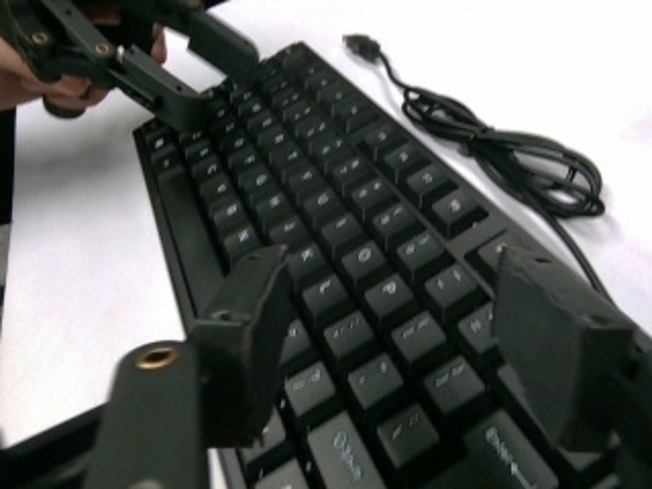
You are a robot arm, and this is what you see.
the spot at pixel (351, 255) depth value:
16.8 centimetres
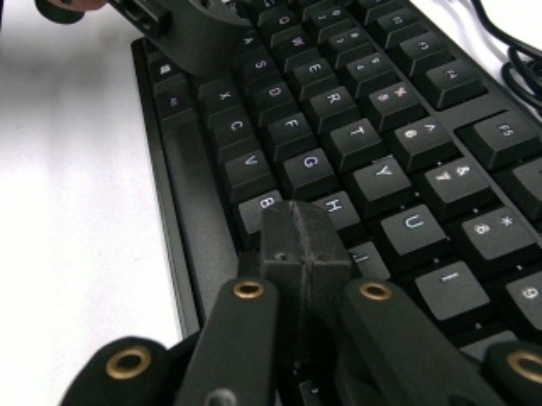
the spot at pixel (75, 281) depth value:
13.8 centimetres
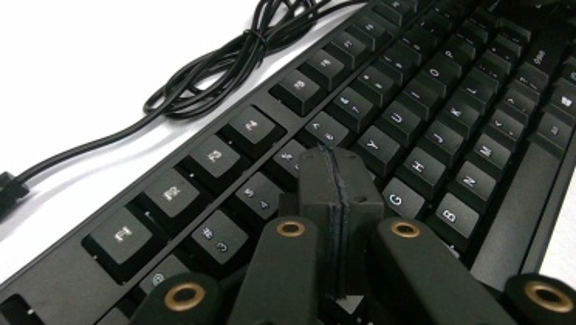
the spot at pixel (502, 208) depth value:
12.5 centimetres
